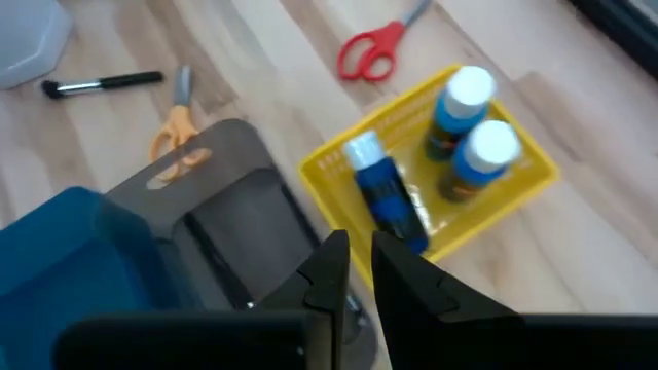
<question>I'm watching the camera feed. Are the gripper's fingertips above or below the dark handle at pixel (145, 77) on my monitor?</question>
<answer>below</answer>
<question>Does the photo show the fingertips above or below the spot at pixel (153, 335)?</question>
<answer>above</answer>
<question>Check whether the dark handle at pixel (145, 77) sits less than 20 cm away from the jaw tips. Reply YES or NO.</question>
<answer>NO</answer>
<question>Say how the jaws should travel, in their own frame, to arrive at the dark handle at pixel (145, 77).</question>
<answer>left: 20.9 cm, up: 4.1 cm, forward: 28.0 cm</answer>
